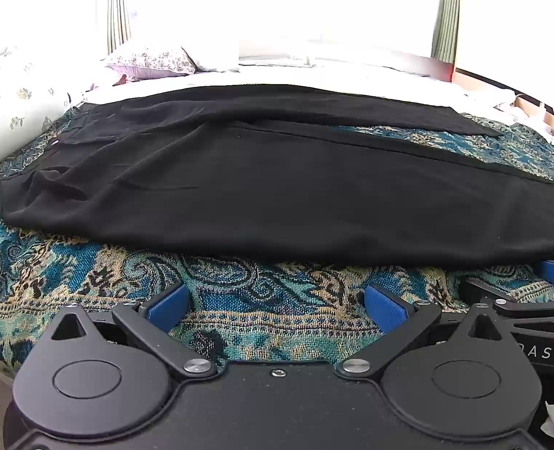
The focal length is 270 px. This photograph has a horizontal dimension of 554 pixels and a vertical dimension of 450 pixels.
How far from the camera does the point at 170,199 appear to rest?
0.681 ft

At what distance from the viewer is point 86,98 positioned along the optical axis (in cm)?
78.9

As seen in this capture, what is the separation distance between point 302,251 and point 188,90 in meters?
0.482

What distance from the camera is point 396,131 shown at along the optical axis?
386mm

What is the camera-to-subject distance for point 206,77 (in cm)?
82.1

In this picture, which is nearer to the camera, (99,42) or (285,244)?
(285,244)

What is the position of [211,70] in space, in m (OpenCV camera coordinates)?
(-0.268, -0.632, 0.961)

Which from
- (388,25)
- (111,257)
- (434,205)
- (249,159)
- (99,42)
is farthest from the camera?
(388,25)

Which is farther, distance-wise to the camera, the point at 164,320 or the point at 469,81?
the point at 469,81

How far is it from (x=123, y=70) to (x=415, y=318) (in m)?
1.275

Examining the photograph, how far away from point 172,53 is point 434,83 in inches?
53.03

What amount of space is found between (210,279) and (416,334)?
11.8 cm

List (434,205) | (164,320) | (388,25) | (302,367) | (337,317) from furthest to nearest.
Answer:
(388,25)
(434,205)
(337,317)
(164,320)
(302,367)

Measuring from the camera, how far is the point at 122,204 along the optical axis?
0.198m

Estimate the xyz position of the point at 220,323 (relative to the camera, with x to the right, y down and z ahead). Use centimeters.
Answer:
(-2.9, 5.0, 13.1)

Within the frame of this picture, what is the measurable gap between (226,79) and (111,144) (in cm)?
59.4

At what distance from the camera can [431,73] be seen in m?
1.484

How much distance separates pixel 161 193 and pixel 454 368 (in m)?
0.227

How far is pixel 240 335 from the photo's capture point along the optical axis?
0.411ft

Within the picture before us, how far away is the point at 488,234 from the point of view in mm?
177

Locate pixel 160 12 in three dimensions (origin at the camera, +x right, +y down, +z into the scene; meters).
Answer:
(-0.726, -1.318, 1.177)

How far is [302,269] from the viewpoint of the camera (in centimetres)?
16.1

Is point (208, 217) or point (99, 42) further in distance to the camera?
point (99, 42)
